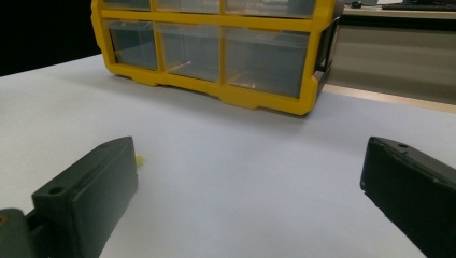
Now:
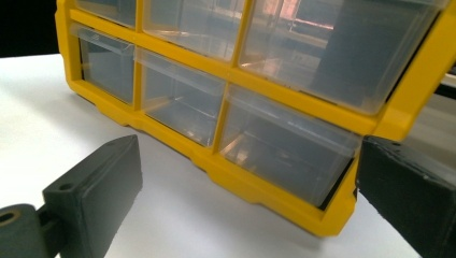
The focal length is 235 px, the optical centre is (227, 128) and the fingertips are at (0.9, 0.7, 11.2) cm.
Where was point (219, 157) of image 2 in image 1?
[227, 85]
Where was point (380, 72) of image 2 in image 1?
out of view
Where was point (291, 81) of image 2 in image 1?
[261, 12]
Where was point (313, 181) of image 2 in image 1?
[291, 83]
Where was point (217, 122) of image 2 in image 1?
[219, 57]
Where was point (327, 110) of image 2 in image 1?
[284, 23]
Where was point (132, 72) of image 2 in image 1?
[154, 42]
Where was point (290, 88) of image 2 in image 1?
[260, 16]
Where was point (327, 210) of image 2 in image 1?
[300, 92]
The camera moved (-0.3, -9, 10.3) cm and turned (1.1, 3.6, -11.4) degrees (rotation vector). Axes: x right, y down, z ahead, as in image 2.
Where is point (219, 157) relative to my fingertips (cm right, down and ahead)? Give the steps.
Same point in image 1: (227, 85)
Lens distortion: small
Corrected for the turn = (227, 85) rotated by (-1.1, -3.6, 11.4) degrees = (220, 89)
Disparity in y = 89 - 157 = -68 px
Pixels from centre = 89 - 128 = -39 px
Depth = (focal length × move down - pixels from centre × move ahead) / disparity = (235 × (-9) - (-39) × 10.3) / (-68) = (-2115 - (-401.7)) / (-68) = -1713.3 / (-68) = 25.2 cm
Right of the camera = (x - centre x) × depth / focal length = (219 - 227) × 25.2 / 235 = -0.9 cm
Down from the camera = (y - centre y) × depth / focal length = (157 - 128) × 25.2 / 235 = 3.1 cm
Offset = (right, down, depth) - fingertips = (-0.9, 3.1, 25.2) - (0.9, 0.7, 11.2) = (-1.8, 2.4, 14.0) cm
Between the fingers? no
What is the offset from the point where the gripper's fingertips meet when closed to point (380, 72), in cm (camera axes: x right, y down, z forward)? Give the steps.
Same point in image 1: out of view, so can't triangulate
Depth ≈ 15.3 cm
Right of the camera = (x - centre x) × depth / focal length = (380 - 227) × 15.3 / 235 = 10.0 cm
Down from the camera = (y - centre y) × depth / focal length = (72 - 128) × 15.3 / 235 = -3.6 cm
Offset = (right, down, depth) - fingertips = (10.0, -3.6, 15.3) - (0.9, 0.7, 11.2) = (9.1, -4.3, 4.1) cm
Between the fingers? no
